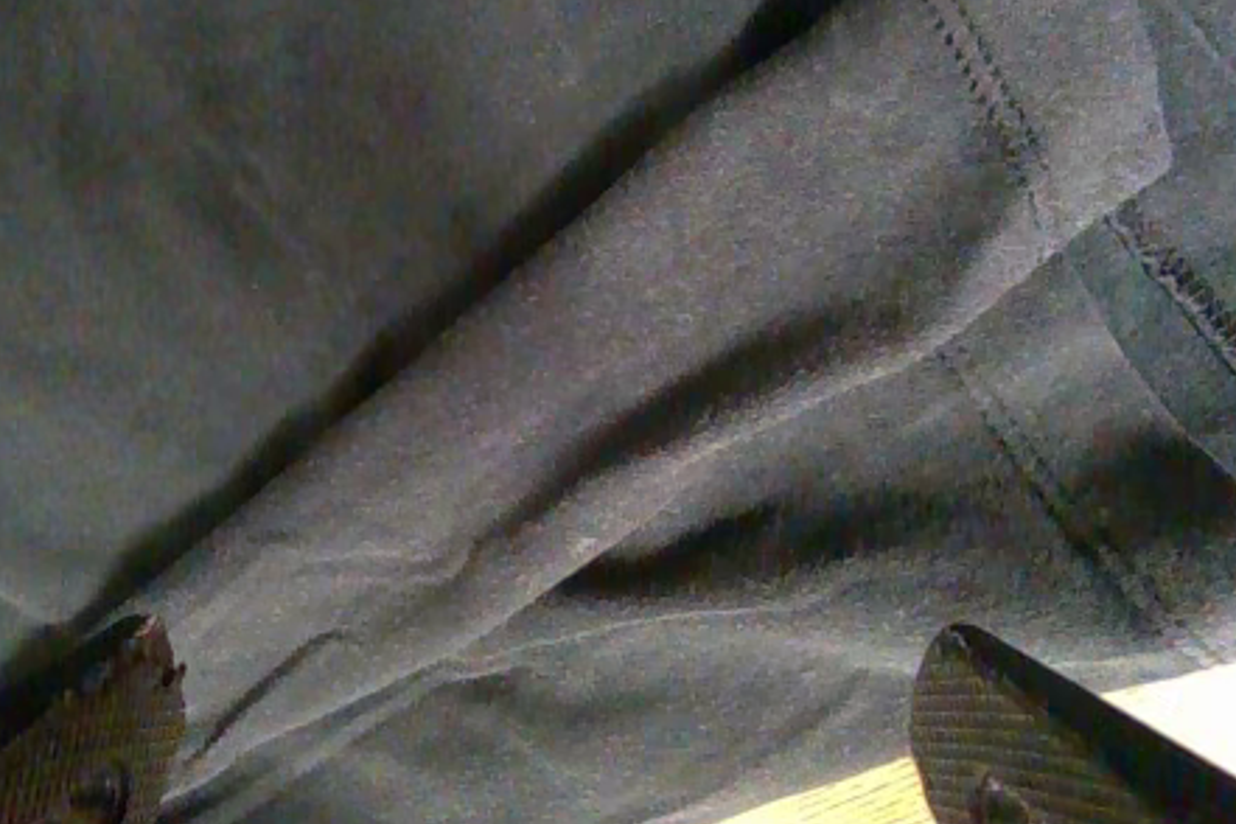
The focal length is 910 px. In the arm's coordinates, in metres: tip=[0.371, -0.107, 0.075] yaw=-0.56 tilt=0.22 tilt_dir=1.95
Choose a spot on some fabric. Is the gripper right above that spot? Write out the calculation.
Fabric: at (564, 276)
Where the gripper would land: (622, 410)
Gap right in the picture ≈ -0.011 m
Gap up in the picture ≈ 0.025 m
Picture right, in the arm's axes = (cos(yaw), sin(yaw)) = (cos(-0.56), sin(-0.56)) = (0.847, -0.531)
Picture up, in the arm's axes = (-sin(yaw), cos(yaw)) = (0.531, 0.847)
Move = gap right × picture right + gap up × picture up = -0.011 × (0.847, -0.531) + 0.025 × (0.531, 0.847) = (0.004, 0.027) m
New position = tip + move = (0.371, -0.107) + (0.004, 0.027) = (0.375, -0.080) m
Length of the move = √(0.004² + 0.027²) = 0.027 m
Lined up (within 0.02 m)? 0.027 ≥ 0.02, so no
